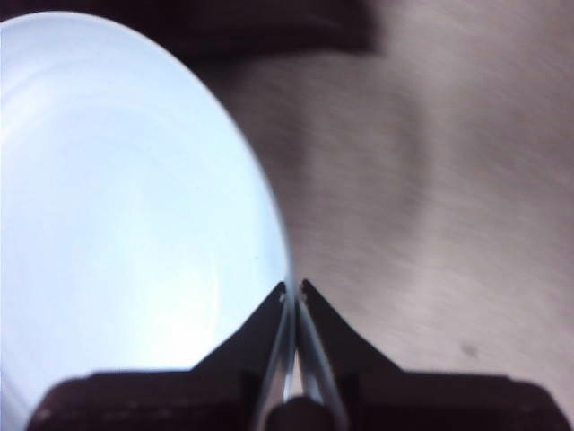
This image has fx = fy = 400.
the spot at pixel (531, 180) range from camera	7 in
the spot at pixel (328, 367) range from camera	3 in
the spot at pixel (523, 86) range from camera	7 in
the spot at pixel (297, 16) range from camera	8 in
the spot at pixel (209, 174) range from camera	7 in
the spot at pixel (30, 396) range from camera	7 in
